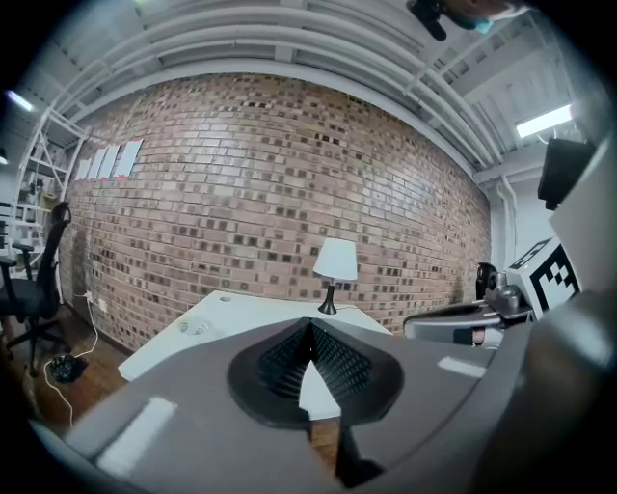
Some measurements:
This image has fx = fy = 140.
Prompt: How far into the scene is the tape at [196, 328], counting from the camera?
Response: 29.6 centimeters.

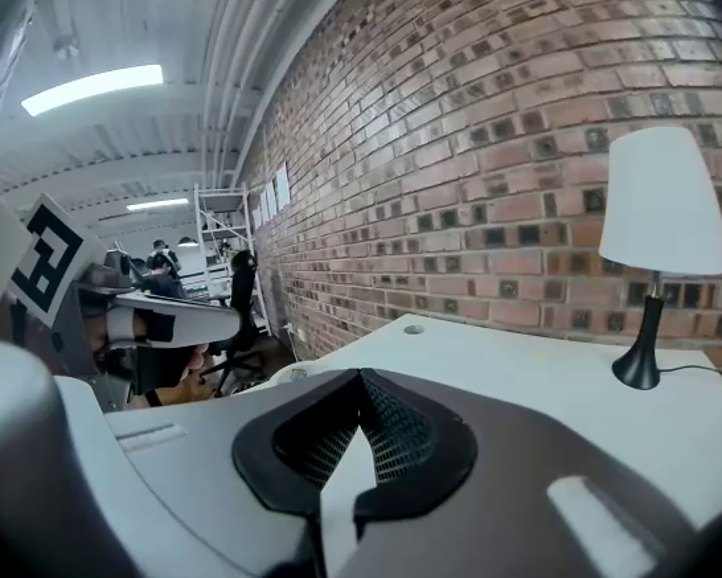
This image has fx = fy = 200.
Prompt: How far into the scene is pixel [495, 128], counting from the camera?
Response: 30.8 centimeters.

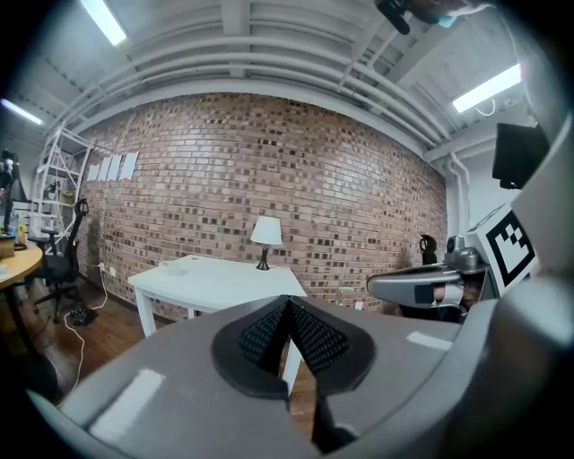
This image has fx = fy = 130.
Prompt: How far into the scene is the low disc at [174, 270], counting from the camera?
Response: 53.7 centimeters.

